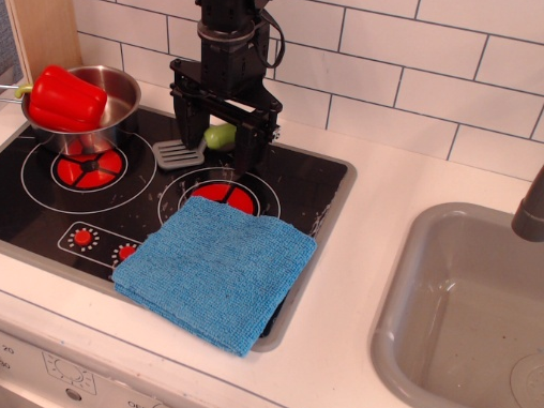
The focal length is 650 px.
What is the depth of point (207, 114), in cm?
53.1
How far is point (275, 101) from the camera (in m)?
0.463
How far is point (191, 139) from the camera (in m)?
0.530
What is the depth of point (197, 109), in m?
0.523
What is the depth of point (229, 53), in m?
0.445
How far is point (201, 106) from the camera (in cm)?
50.3
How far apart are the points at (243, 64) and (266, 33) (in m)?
0.029
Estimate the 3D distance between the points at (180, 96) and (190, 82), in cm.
1.3
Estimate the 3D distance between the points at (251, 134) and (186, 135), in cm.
7.1
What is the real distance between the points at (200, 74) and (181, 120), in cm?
4.3
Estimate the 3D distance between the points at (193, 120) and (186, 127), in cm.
0.8
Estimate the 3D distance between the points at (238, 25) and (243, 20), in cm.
0.6
